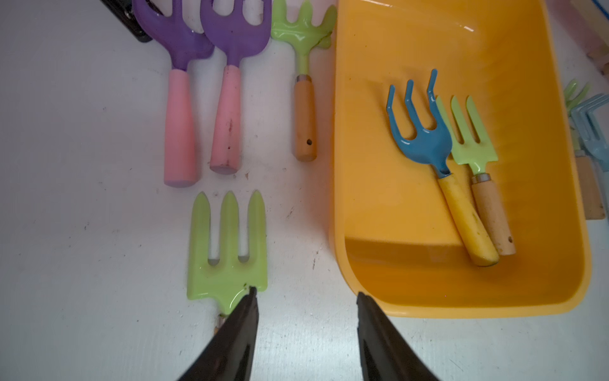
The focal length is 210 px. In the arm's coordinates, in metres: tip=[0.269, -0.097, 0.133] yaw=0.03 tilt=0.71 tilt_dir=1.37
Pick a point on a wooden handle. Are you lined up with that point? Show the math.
Wooden handle: at (305, 134)
Going straight down, the gripper lands at: (281, 270)
Error right in the image ≈ 0.020 m
Error up in the image ≈ 0.124 m
Image right, in the arm's axes = (cos(yaw), sin(yaw)) = (cos(0.03), sin(0.03)) = (1.000, 0.030)
Image up, in the arm's axes = (-sin(yaw), cos(yaw)) = (-0.030, 1.000)
Move = error right * image right + error up * image up = 0.020 * (1.000, 0.030) + 0.124 * (-0.030, 1.000) = (0.016, 0.125) m
Goal = tip + move = (0.269, -0.097) + (0.016, 0.125) = (0.285, 0.028) m
Length of the move = sqrt(0.016^2 + 0.125^2) = 0.126 m
Lined up (within 0.02 m)? 0.126 >= 0.02, so no
